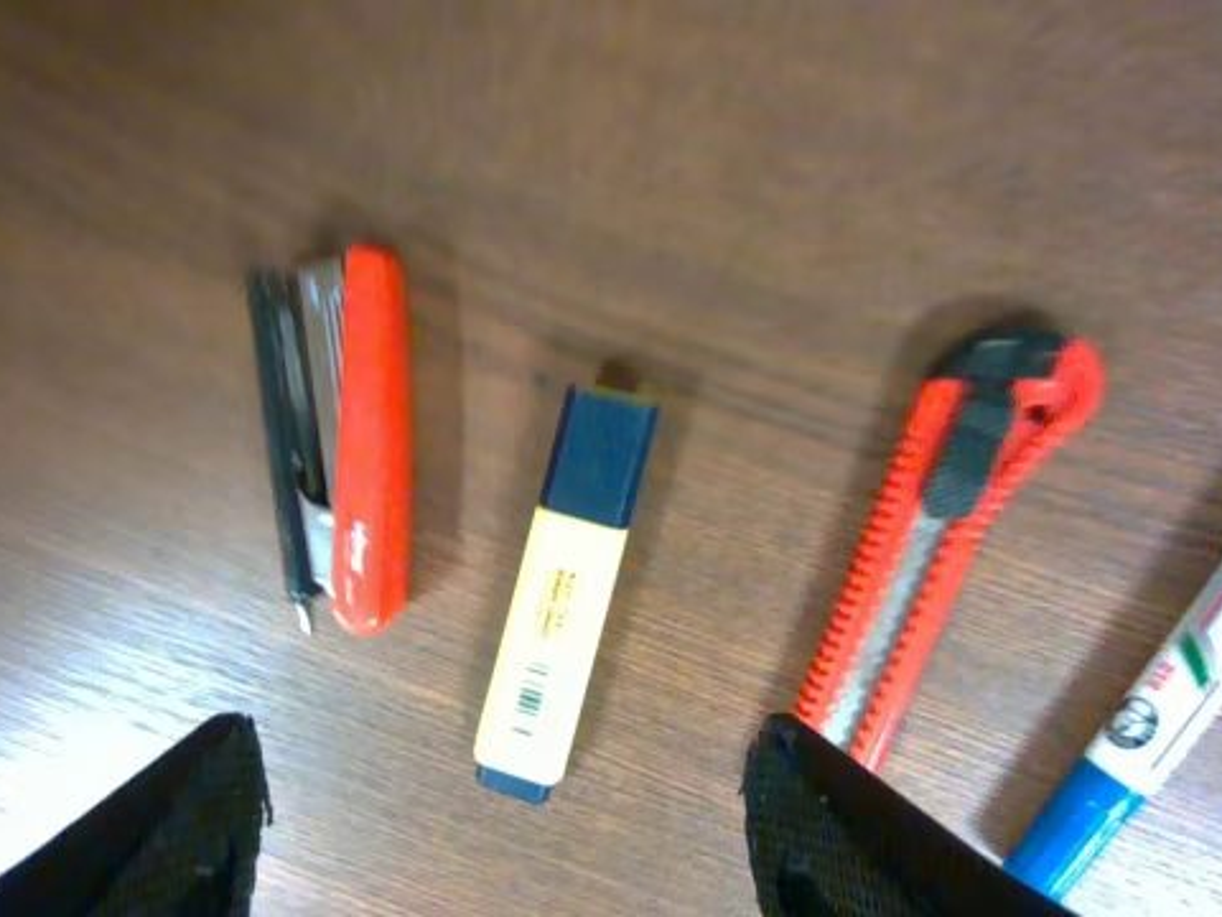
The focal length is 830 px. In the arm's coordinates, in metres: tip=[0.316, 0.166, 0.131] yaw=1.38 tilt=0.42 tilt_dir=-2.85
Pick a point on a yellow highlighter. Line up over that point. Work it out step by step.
Yellow highlighter: pixel (607, 419)
Spot straight below the gripper: (606, 549)
Gap right in the picture ≈ 0.000 m
Gap up in the picture ≈ 0.034 m
Picture right, in the arm's axes = (cos(yaw), sin(yaw)) = (cos(1.38), sin(1.38)) = (0.190, 0.982)
Picture up, in the arm's axes = (-sin(yaw), cos(yaw)) = (-0.982, 0.190)
Move = gap right * picture right + gap up * picture up = 0.000 * (0.190, 0.982) + 0.034 * (-0.982, 0.190) = (-0.033, 0.006) m
Target = tip + move = (0.316, 0.166) + (-0.033, 0.006) = (0.283, 0.172) m
Length of the move = sqrt((-0.033)^2 + 0.006^2) = 0.034 m
Lined up to begin with (within 0.02 m)? 0.034 >= 0.02, so no
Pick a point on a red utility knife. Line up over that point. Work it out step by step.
Red utility knife: pixel (329, 306)
Spot straight below the gripper: (606, 549)
Gap right in the picture ≈ -0.076 m
Gap up in the picture ≈ 0.063 m
Picture right, in the arm's axes = (cos(yaw), sin(yaw)) = (cos(1.38), sin(1.38)) = (0.190, 0.982)
Picture up, in the arm's axes = (-sin(yaw), cos(yaw)) = (-0.982, 0.190)
Move = gap right * picture right + gap up * picture up = -0.076 * (0.190, 0.982) + 0.063 * (-0.982, 0.190) = (-0.076, -0.063) m
Target = tip + move = (0.316, 0.166) + (-0.076, -0.063) = (0.240, 0.103) m
Length of the move = sqrt((-0.076)^2 + (-0.063)^2) = 0.099 m
Lined up to begin with (within 0.02 m)? 0.099 >= 0.02, so no
